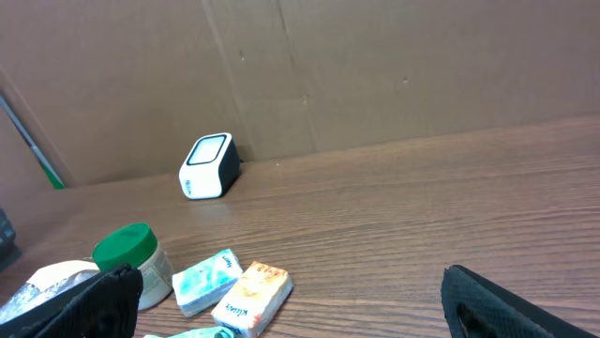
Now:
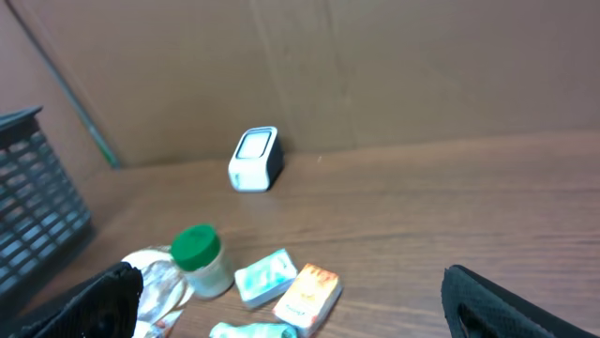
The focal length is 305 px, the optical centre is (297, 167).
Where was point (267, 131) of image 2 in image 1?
[221, 137]
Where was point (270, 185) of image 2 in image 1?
[224, 191]
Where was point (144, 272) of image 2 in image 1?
[64, 284]
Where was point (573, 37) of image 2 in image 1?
[509, 33]
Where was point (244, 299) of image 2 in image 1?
[180, 304]
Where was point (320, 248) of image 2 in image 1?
[272, 247]
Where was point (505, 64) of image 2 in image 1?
[453, 61]
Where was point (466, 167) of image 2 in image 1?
[423, 162]
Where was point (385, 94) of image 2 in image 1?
[341, 94]
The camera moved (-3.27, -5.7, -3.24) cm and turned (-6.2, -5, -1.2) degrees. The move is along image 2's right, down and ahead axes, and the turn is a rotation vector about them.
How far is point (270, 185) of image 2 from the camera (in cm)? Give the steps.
Same point in image 1: (224, 191)
Lens distortion: small
Without the rotation = (224, 191) rotated by (6.2, 5, 1.2) degrees = (252, 157)
Parallax in y = 157 − 185 = -28 px
Pixels from centre = 157 − 167 = -10 px
Depth = (focal length × move down − pixels from centre × move ahead) / parallax = (305 × (-5.7) − (-10) × (-3.24)) / (-28) = (-1738.5 − 32.4) / (-28) = -1770.9 / (-28) = 63.2 cm
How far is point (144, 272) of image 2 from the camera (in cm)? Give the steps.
Same point in image 1: (64, 284)
Lens distortion: small
Without the rotation = (64, 284) rotated by (6.2, 5, 1.2) degrees = (108, 238)
Parallax in x = 108 − 144 = -36 px
Pixels from centre = 108 − 297 = -189 px
Depth = (focal length × move right − pixels from centre × move ahead) / parallax = (305 × (-3.27) − (-189) × (-3.24)) / (-36) = (-997.35 − 612.36) / (-36) = -1609.71 / (-36) = 44.7 cm
